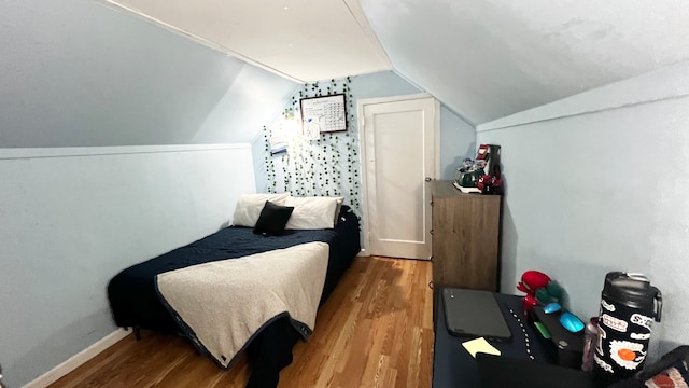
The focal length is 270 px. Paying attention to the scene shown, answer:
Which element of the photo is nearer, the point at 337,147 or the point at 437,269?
the point at 437,269

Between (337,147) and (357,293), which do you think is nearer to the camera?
(357,293)

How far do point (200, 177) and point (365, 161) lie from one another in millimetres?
1917

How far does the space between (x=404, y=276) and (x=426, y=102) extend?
192 cm

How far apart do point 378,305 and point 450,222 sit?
3.55ft

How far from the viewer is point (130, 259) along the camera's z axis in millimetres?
2287

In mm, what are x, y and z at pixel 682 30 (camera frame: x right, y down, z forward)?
(566, -274, 450)

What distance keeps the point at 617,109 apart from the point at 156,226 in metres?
3.15

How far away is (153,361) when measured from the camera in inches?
76.0

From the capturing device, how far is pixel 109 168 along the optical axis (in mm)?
2168

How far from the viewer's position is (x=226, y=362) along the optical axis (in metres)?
1.69

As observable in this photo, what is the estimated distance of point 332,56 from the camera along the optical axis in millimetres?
2330

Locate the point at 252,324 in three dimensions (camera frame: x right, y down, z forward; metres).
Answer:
(-0.57, 0.80, 1.65)

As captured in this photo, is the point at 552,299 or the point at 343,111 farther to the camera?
the point at 343,111

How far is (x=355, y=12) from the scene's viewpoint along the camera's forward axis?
1.51 metres

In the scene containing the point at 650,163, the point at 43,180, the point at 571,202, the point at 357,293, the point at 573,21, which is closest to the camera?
the point at 573,21

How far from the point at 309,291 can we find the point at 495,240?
1364 millimetres

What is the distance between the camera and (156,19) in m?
1.50

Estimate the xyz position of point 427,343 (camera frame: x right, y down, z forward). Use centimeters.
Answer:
(61, 109, 196)

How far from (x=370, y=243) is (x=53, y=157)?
2982mm

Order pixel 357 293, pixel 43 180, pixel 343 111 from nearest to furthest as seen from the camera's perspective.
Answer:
1. pixel 43 180
2. pixel 357 293
3. pixel 343 111

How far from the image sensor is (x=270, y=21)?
1.55m

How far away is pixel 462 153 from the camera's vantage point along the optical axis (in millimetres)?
2953
